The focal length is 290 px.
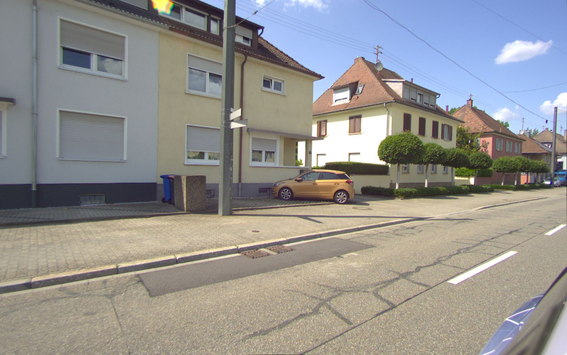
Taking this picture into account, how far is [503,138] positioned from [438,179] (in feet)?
60.2

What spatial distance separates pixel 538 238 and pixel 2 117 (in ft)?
49.5

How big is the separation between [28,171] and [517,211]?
60.9 feet

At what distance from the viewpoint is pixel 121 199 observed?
428 inches

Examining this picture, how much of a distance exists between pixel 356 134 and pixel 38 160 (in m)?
21.2

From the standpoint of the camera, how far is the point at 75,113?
393 inches

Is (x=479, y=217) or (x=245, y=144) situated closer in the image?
(x=479, y=217)

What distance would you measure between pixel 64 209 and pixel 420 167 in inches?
982

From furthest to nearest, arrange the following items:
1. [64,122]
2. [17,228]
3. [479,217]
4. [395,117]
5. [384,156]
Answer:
[395,117] → [384,156] → [479,217] → [64,122] → [17,228]

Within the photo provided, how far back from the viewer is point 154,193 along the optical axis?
38.0ft

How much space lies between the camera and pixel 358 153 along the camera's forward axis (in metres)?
24.8

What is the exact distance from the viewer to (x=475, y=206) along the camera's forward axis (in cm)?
1450

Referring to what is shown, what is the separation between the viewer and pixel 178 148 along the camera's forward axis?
1216 cm

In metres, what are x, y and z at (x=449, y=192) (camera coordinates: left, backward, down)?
(-12.00, -20.72, 1.22)

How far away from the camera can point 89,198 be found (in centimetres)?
1039

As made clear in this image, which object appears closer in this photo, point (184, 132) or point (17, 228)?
point (17, 228)

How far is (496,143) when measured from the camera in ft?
119

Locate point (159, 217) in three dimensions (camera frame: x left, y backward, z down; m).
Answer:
(3.51, -8.56, 1.22)

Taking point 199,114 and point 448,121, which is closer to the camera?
point 199,114

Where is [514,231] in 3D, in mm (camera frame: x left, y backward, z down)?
(-6481, -8100, 1532)

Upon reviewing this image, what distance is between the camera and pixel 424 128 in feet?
81.5

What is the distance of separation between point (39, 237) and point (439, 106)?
3229 cm

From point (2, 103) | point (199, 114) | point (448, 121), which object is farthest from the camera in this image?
point (448, 121)
